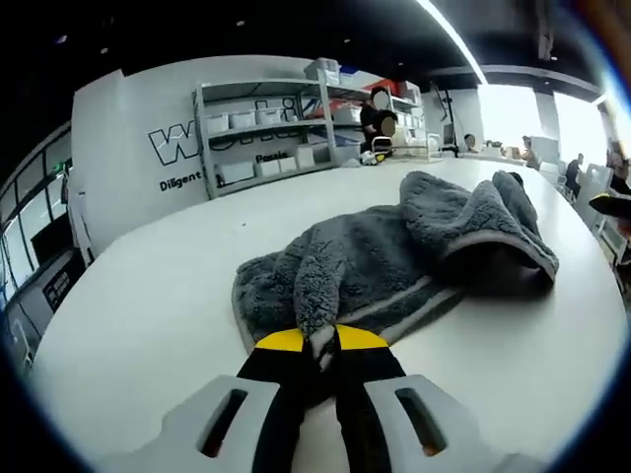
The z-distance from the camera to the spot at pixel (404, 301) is 4.9 inches.
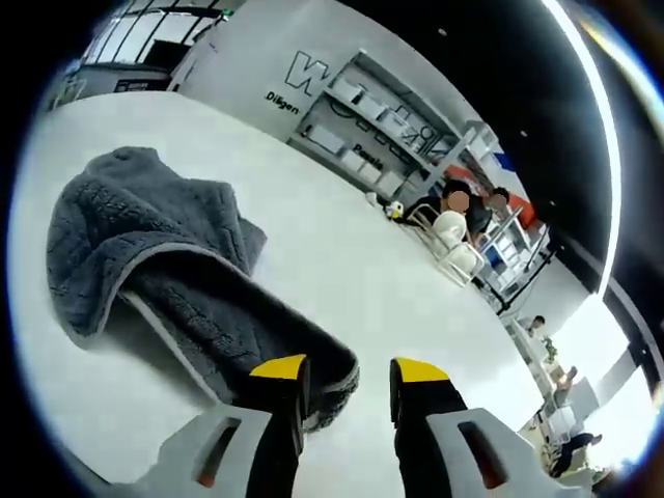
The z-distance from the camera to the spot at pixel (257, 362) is 4.9 inches.
